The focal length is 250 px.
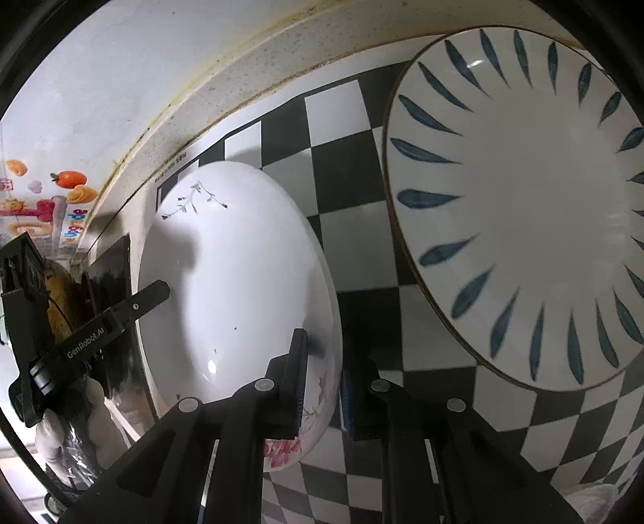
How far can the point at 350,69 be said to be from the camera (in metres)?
0.129

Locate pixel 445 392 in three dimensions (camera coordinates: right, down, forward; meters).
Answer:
(0.069, 0.067, 0.115)

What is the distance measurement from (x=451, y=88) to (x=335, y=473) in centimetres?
27.2

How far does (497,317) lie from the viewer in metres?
0.096

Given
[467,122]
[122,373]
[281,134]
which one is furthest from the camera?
[122,373]

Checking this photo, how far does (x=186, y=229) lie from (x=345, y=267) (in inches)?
5.03

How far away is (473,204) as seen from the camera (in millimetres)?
103

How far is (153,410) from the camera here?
0.986ft

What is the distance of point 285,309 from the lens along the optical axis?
0.140 m

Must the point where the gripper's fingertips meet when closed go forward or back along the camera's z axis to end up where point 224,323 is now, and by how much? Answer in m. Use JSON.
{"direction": "forward", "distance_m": 0.040}

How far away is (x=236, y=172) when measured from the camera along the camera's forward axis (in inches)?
4.92

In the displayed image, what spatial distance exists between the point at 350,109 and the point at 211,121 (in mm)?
144

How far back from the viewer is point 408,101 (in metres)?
0.096

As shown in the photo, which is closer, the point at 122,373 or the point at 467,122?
the point at 467,122

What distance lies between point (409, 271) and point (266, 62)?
181 mm

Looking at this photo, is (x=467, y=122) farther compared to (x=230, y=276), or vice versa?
(x=230, y=276)

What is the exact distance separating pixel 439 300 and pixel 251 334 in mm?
117

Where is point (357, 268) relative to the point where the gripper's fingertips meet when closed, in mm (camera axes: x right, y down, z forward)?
(19, -38, 7)

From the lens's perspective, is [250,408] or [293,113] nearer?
[250,408]

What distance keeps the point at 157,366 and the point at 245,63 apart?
25.7 centimetres

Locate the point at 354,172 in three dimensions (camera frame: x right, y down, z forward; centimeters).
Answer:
(1.9, -5.6, 13.4)

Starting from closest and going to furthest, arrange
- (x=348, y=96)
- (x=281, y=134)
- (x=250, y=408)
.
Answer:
1. (x=250, y=408)
2. (x=348, y=96)
3. (x=281, y=134)

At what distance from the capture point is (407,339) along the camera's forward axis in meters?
0.124

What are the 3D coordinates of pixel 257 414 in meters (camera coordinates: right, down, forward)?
(-0.019, 0.042, 0.062)

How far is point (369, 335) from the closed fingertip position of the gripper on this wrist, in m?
0.026

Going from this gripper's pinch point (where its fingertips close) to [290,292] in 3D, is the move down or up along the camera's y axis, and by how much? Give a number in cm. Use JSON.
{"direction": "up", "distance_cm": 2.5}

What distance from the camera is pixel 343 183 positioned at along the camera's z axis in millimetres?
138
